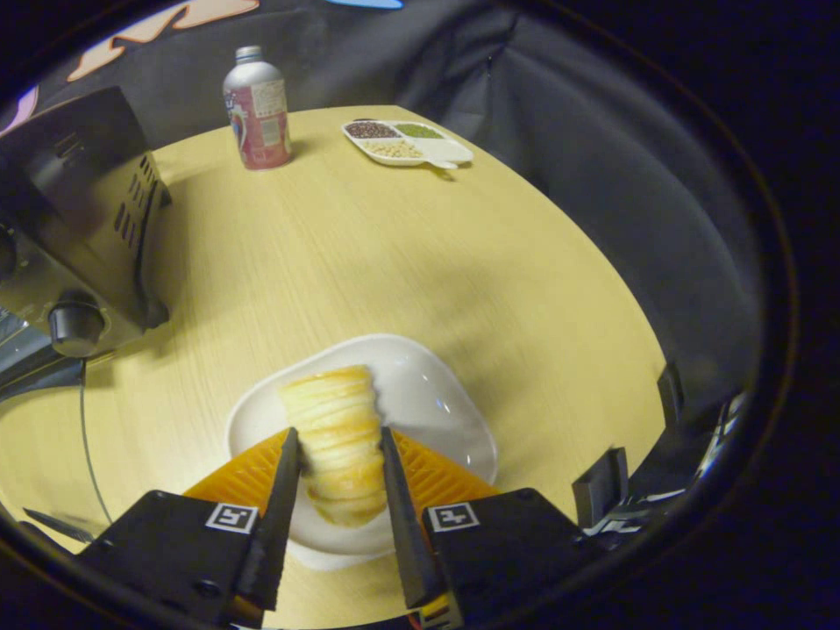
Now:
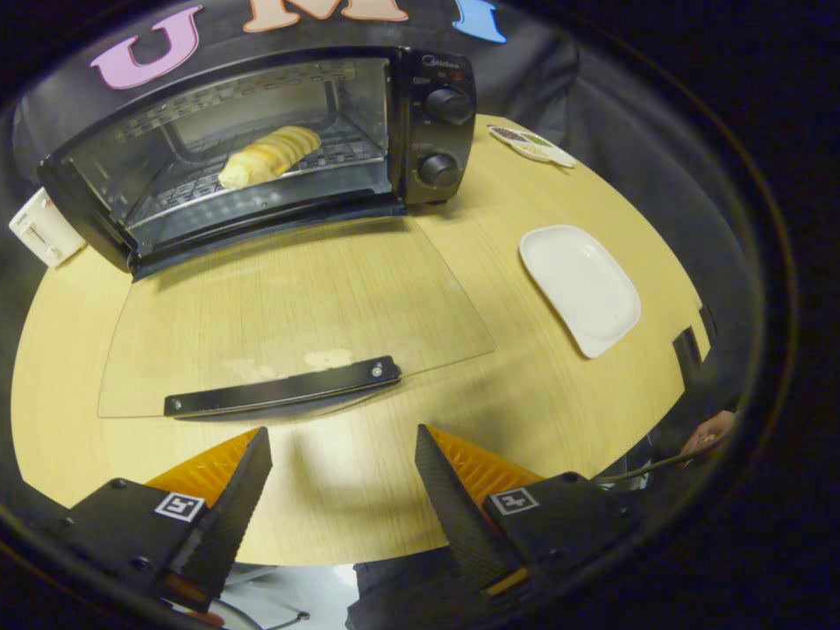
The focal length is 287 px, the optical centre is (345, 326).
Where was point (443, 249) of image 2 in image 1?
[138, 410]
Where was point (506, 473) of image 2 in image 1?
on the gripper
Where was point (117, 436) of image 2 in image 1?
out of view
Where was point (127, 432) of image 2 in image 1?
out of view
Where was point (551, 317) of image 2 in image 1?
hidden
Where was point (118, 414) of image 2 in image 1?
out of view
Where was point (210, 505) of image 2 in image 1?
on the gripper
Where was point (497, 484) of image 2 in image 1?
on the gripper
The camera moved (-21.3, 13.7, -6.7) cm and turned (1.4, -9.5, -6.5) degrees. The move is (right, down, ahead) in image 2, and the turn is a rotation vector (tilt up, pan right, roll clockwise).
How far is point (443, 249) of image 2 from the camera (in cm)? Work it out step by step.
Match in image 1: (138, 410)
Lens distortion: too large to triangulate
Depth ≈ 24.2 cm
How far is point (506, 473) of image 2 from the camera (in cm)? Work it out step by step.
Match in image 1: it moves with the camera, so can't triangulate
Depth ≈ 8.5 cm
